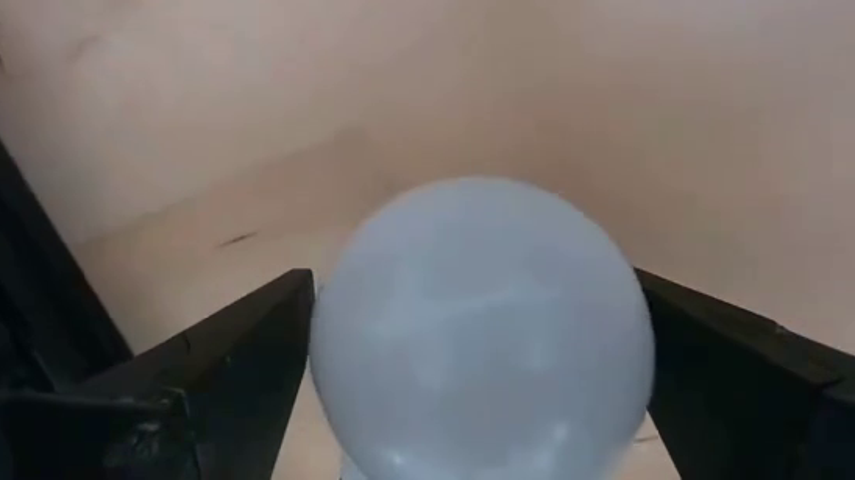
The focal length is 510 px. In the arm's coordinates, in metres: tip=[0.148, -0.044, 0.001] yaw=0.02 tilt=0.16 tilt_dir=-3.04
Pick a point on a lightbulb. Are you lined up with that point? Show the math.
Lightbulb: at (482, 345)
Spot straight below the gripper: (459, 292)
Error right in the image ≈ 0.006 m
Error up in the image ≈ 0.010 m (as if seen from straight overhead; perspective puts the point's pixel below the landing spot)
Image right, in the arm's axes = (cos(yaw), sin(yaw)) = (cos(0.02), sin(0.02)) = (1.000, 0.020)
Image up, in the arm's axes = (-sin(yaw), cos(yaw)) = (-0.020, 1.000)
Move = error right × image right + error up × image up = 0.006 × (1.000, 0.020) + 0.010 × (-0.020, 1.000) = (0.006, 0.010) m
New position = tip + move = (0.148, -0.044) + (0.006, 0.010) = (0.154, -0.034) m
Distance to move = √(0.006² + 0.010²) = 0.012 m
Lined up (within 0.02 m)? 0.012 < 0.02, so yes
